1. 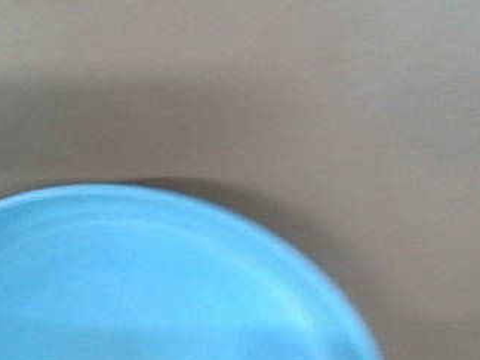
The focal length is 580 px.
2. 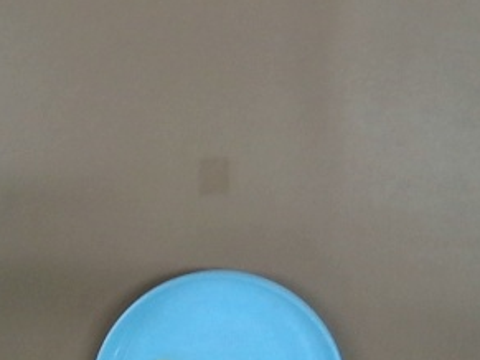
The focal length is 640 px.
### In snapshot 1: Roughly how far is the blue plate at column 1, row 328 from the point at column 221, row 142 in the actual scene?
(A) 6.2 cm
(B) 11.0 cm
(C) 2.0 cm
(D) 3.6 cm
(B)

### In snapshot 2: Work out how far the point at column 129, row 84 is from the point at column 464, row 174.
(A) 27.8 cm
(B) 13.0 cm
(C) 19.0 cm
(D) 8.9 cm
(A)

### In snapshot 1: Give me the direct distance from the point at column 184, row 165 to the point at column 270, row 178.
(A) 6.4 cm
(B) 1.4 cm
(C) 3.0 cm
(C)

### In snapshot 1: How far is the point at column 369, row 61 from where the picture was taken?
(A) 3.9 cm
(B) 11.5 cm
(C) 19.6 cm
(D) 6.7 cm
(C)

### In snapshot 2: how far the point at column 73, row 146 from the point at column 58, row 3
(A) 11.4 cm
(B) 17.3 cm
(A)

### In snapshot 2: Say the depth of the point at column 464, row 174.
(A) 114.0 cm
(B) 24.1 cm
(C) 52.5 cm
(C)

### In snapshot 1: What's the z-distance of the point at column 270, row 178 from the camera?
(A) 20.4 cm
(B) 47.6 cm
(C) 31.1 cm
(A)

